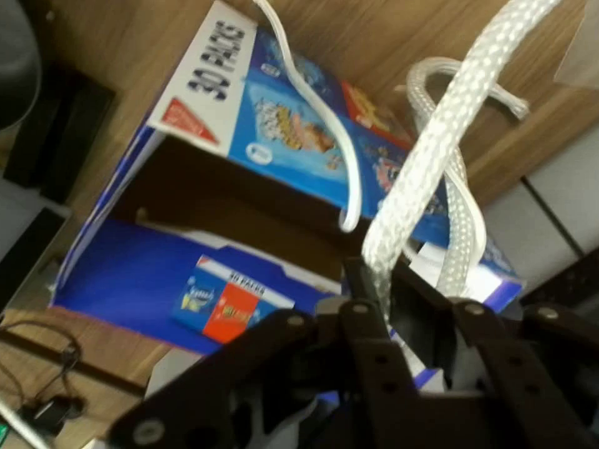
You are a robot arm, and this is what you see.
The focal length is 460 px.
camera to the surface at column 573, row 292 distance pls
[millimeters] Around 380 millimeters
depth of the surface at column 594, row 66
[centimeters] Around 42.8 centimeters
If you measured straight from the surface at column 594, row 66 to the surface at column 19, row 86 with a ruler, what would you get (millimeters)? Around 532 millimeters
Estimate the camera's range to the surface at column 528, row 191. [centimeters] Around 51.9 centimeters
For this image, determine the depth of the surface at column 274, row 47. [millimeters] Around 368 millimeters
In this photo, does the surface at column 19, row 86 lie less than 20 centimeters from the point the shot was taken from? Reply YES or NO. NO
